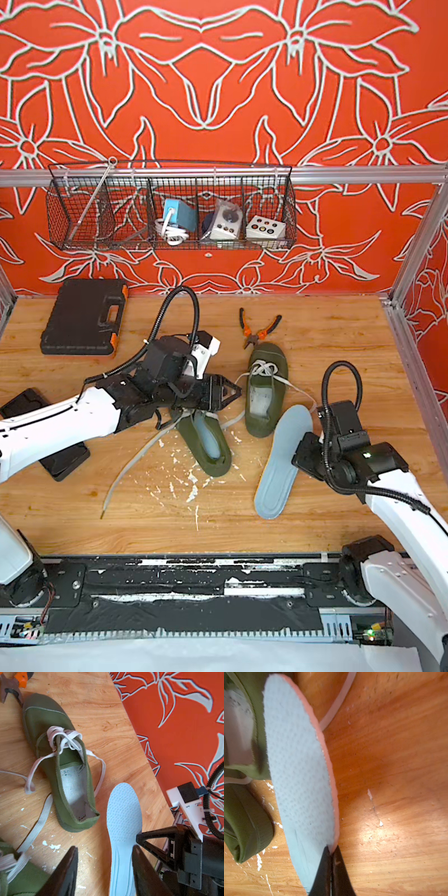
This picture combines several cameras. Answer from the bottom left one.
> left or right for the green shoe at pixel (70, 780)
left
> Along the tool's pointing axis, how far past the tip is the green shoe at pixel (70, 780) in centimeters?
17.2 cm
